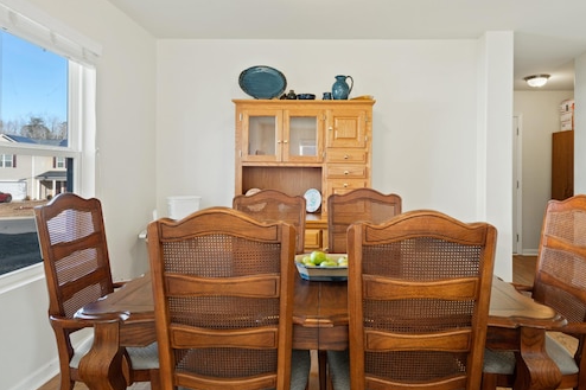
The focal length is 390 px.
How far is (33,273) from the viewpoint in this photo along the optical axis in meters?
2.38

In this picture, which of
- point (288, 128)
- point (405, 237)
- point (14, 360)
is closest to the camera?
point (405, 237)

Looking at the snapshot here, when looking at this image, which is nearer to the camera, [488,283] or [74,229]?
[488,283]

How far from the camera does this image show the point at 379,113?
12.1 ft

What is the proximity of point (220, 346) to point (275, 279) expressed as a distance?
11.0 inches

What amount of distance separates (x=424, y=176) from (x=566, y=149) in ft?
9.17

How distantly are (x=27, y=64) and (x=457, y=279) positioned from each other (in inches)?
100

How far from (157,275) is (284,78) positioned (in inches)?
108

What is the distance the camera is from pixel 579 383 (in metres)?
1.52

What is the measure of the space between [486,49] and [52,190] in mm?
3606

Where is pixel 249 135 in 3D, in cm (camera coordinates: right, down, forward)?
(-37, -53, 339)

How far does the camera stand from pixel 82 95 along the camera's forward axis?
279cm

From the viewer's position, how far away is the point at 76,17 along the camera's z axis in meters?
2.58

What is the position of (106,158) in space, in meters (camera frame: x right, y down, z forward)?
(-1.41, -0.28, 3.00)

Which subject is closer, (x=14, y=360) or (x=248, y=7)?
(x=14, y=360)

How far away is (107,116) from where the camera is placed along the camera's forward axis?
299cm

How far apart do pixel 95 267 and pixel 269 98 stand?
211 cm

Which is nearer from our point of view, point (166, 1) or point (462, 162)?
point (166, 1)

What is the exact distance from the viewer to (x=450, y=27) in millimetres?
3256

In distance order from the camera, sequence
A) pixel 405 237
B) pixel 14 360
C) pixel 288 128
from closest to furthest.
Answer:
pixel 405 237 < pixel 14 360 < pixel 288 128

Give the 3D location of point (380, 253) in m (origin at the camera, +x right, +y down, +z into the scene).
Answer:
(0.26, 0.17, 1.13)

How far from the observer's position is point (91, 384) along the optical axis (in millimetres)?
1355

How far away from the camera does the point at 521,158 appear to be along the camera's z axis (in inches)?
213
